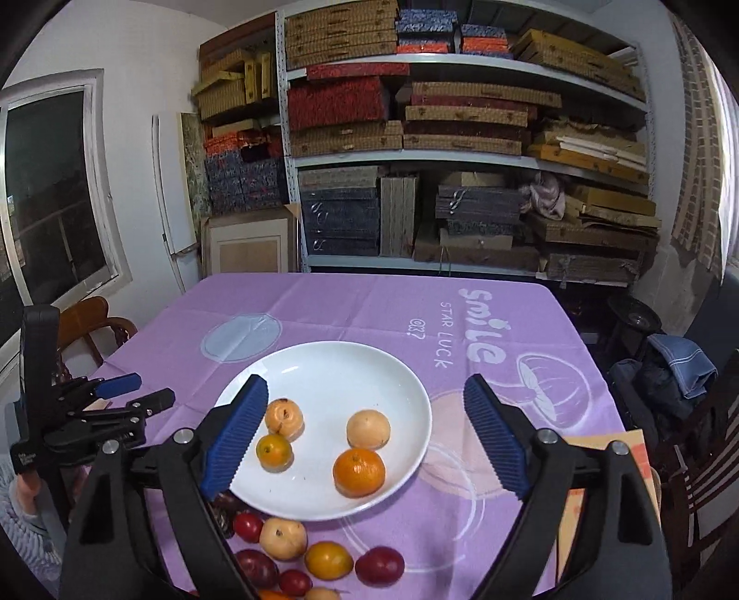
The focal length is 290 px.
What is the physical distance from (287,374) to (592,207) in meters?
1.33

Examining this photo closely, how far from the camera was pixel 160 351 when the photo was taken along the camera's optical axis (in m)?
0.46

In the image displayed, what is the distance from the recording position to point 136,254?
108.8 cm

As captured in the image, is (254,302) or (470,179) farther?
(470,179)

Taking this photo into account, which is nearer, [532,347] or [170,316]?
[532,347]

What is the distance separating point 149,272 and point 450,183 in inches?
62.55

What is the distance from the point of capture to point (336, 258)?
1.45 m

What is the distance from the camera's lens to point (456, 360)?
40.7cm

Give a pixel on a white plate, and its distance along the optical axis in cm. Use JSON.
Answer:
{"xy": [333, 369], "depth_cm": 39.0}

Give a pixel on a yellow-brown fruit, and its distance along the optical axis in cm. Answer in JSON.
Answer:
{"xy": [284, 418], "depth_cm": 29.0}

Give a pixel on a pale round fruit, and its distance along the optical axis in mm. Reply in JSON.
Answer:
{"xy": [368, 428], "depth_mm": 273}

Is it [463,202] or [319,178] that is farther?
[319,178]

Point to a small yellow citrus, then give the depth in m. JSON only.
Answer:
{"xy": [274, 451], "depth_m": 0.250}

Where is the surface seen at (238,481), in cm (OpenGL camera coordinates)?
(-12.7, -17.8, -22.4)

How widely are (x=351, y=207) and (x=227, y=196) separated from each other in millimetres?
787

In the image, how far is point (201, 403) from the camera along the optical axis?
0.35 metres

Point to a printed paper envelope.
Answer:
(570,523)

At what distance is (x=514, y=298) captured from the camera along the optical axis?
55.1cm

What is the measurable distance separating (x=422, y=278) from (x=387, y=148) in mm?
769

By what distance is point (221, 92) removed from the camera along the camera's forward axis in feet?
3.65

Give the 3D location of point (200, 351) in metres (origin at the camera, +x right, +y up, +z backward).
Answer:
(-0.306, -0.088, -0.459)

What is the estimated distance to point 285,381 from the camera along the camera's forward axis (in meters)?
0.38
